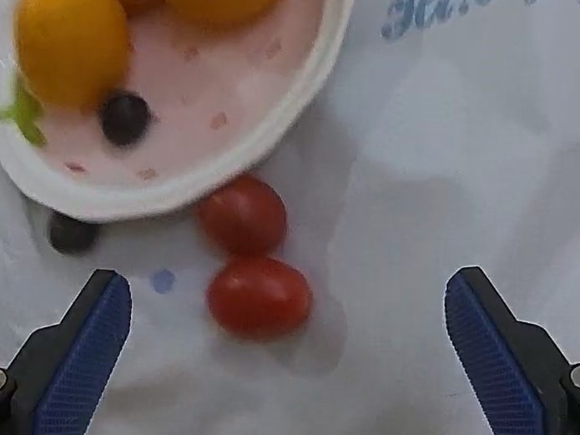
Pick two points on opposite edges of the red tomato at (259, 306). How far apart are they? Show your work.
Physical size ≈ 2.9 cm
Opposite edges: (259, 257), (259, 340)
Size in pixels = 340 − 257 = 83 px
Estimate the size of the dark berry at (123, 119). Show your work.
Physical size ≈ 2.4 cm
Opposite edges: (112, 143), (136, 94)
Size in pixels = √((136 − 112)² + (143 − 94)²) = 55 px
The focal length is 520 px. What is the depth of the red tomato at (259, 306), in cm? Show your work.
Depth = focal length × physical size ÷ size in pixels = 520 × 2.9 ÷ 83 = 18.2 cm
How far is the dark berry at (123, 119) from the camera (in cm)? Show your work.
Depth = focal length × physical size ÷ size in pixels = 520 × 2.4 ÷ 55 = 22.7 cm
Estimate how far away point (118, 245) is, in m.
0.210
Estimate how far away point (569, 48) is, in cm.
16.9
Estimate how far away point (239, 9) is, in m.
0.210
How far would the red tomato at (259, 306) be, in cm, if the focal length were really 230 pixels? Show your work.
Depth = focal length × physical size ÷ size in pixels = 230 × 2.9 ÷ 83 = 8.0 cm
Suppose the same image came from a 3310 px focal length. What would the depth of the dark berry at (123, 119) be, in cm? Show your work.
Depth = focal length × physical size ÷ size in pixels = 3310 × 2.4 ÷ 55 = 144.4 cm
